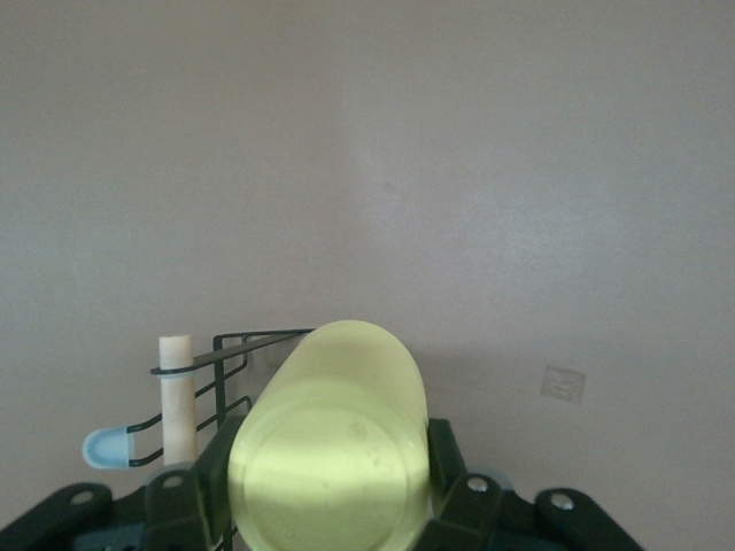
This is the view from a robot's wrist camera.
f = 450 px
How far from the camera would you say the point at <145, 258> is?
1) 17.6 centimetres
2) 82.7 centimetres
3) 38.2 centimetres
3
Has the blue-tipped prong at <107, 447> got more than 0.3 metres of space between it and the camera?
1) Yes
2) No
2
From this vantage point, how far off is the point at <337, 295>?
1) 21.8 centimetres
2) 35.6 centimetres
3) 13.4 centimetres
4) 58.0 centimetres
2
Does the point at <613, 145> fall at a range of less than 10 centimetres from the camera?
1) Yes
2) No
2
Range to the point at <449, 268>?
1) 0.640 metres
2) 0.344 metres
2
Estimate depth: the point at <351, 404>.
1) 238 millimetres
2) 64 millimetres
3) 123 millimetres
3
